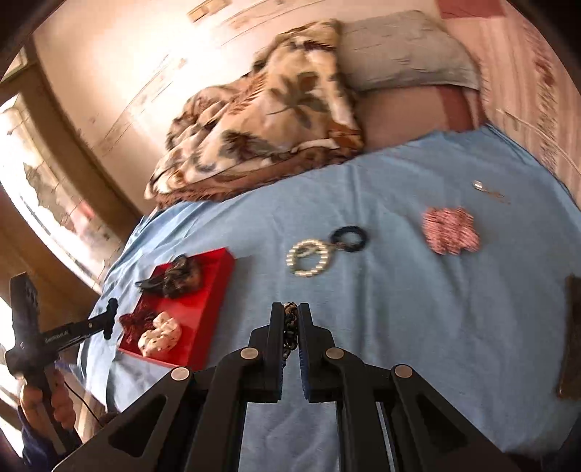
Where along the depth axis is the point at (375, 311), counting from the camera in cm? 24.6 cm from the camera.
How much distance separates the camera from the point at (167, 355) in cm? Close to 31.8 cm.
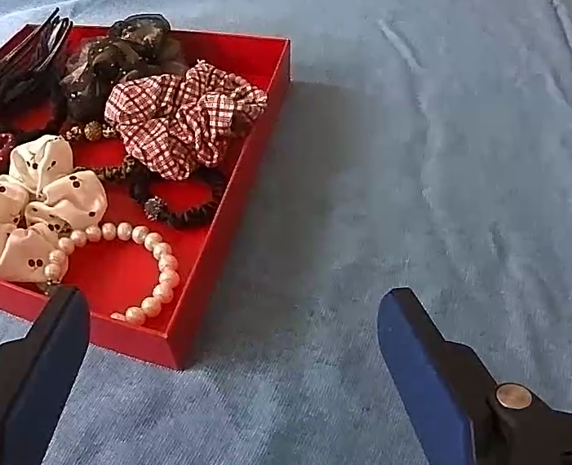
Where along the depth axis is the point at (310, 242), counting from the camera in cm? 27.2 cm from the camera.
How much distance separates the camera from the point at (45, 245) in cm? Close to 23.8 cm.
